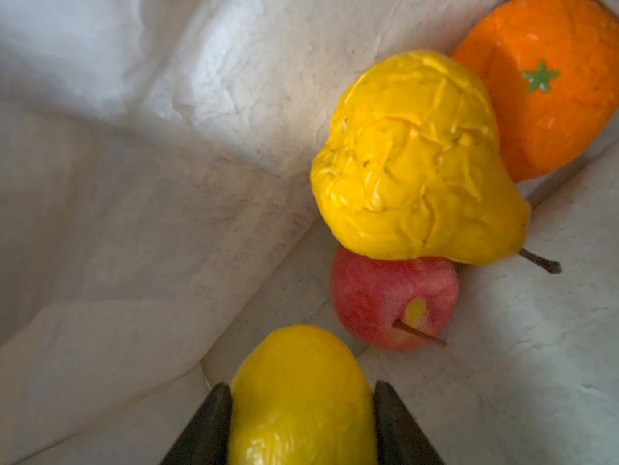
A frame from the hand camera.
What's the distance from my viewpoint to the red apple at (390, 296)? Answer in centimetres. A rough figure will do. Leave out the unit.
13

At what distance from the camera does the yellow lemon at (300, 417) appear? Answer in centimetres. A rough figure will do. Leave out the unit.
8

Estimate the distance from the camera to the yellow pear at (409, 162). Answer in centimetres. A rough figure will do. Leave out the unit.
9

